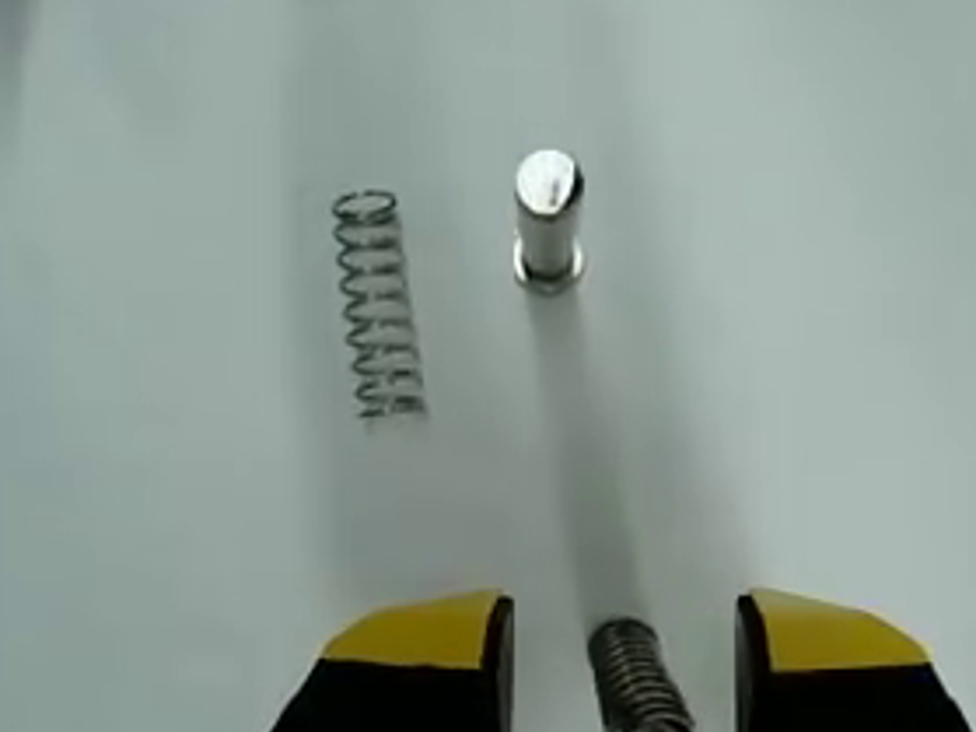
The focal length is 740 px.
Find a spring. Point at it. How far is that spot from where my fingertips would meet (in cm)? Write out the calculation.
Where the fingertips would meet: pixel (619, 624), depth ≈ 12.5 cm
Spring: pixel (372, 253), depth ≈ 17.5 cm
Forward = object depth − fingertip depth = 17.5 − 12.5 = 5.0 cm
Right of the fingertips ≈ -5.9 cm
Down from the fingertips ≈ -6.9 cm
Distance = √(forward² + right² + down²) = √(5.0² + (-5.9)² + (-6.9)²) = 10.4 cm
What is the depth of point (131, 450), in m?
0.160
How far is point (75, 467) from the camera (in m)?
0.157
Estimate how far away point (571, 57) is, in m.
0.190
